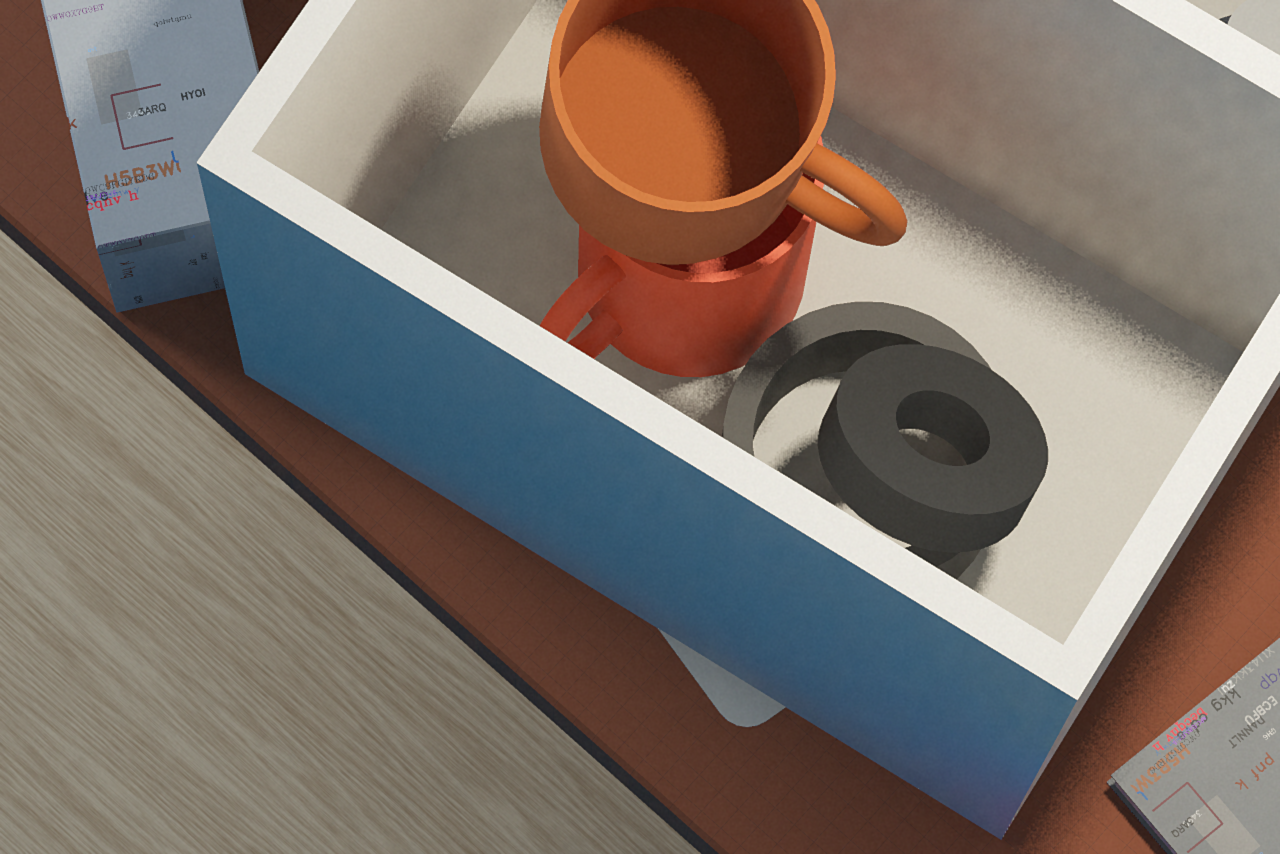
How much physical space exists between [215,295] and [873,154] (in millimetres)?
231

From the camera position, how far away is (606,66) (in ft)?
4.664

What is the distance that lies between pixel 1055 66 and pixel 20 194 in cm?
37.1

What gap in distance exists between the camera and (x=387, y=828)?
2308 millimetres

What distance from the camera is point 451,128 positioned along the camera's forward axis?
60.71 inches

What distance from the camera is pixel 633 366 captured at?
1520mm

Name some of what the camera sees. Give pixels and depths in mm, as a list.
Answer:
- mug (699, 127): 1421 mm

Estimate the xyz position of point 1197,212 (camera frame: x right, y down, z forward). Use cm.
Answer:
(17.9, -6.9, 143.8)

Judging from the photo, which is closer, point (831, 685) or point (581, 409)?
point (581, 409)

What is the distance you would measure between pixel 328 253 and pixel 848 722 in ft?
0.860

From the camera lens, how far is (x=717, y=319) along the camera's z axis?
4.780 feet

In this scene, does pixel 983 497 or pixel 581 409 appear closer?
pixel 581 409

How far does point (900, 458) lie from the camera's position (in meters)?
1.416

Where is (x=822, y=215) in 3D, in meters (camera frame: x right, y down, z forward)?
(0.057, -0.066, 1.397)

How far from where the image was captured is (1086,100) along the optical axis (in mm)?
1408

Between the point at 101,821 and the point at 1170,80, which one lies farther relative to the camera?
the point at 101,821

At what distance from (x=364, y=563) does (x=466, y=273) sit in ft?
2.729

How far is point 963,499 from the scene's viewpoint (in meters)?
1.412
